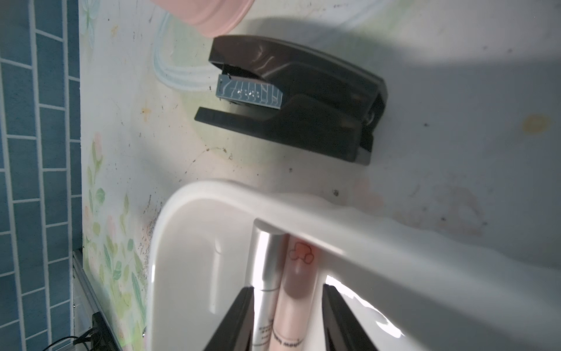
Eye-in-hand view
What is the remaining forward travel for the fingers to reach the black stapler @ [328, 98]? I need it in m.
0.025 m
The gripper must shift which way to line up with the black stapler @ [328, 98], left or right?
Right
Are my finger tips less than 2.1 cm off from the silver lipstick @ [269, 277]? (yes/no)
Yes
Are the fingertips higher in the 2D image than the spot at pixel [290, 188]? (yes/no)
No
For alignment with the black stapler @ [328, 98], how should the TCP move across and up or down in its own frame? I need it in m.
0.018 m right and 0.080 m up
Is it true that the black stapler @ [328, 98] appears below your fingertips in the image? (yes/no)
No
